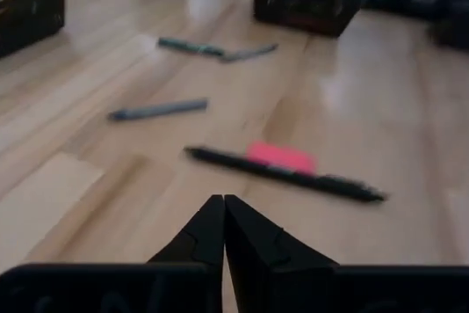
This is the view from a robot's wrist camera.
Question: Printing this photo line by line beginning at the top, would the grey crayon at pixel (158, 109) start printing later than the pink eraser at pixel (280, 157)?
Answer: No.

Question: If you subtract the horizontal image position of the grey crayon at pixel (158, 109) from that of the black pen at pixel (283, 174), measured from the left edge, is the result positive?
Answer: Yes.

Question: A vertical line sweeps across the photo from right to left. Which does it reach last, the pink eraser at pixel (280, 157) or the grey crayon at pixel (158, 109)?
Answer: The grey crayon.

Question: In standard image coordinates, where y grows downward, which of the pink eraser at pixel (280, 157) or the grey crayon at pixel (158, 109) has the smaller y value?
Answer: The grey crayon.

